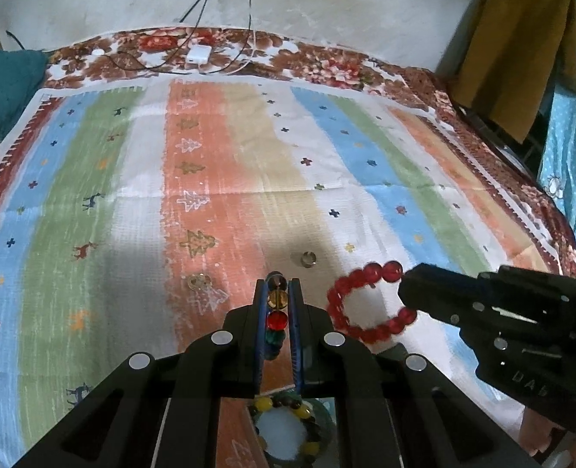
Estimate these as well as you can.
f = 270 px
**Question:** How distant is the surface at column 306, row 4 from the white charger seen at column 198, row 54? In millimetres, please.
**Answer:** 471

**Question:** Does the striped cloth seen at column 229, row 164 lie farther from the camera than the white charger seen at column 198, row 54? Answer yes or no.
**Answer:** no

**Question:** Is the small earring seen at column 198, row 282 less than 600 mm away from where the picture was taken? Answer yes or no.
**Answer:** yes

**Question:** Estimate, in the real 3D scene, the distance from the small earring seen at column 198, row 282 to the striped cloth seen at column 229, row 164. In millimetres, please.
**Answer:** 205

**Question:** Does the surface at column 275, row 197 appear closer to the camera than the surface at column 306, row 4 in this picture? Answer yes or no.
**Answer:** yes

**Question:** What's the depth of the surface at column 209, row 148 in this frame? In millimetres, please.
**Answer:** 405

